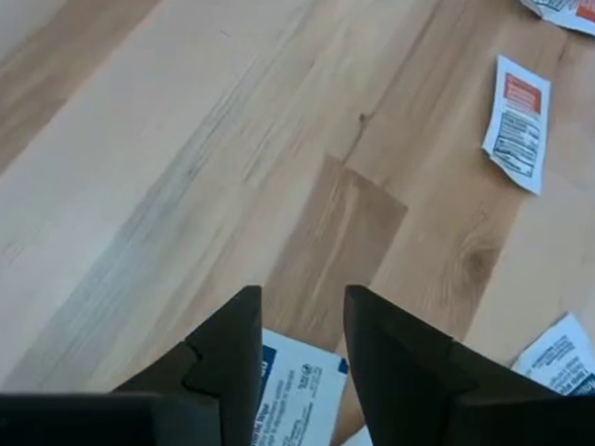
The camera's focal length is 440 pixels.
the spot at pixel (324, 239) camera range: 17.0 cm.
sensor-to-blue-print packet at (283, 411) distance: 14.9 cm.
the spot at pixel (147, 225) depth: 15.3 cm.
